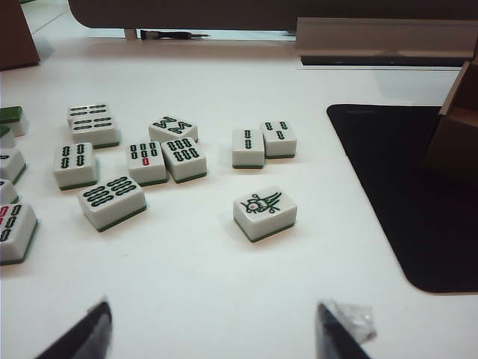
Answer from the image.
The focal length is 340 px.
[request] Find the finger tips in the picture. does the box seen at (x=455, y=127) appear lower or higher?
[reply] In the picture, the box seen at (x=455, y=127) appears higher than the finger tips.
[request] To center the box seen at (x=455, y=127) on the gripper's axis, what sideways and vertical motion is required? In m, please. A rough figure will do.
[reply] Move the gripper 0.20m to the right and 0.03m down.
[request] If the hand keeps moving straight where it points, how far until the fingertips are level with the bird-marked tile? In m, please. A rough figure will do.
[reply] Looks like 0.16m.
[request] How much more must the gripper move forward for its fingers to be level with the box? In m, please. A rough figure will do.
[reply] Looks like 0.23m.
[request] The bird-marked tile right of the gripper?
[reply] yes
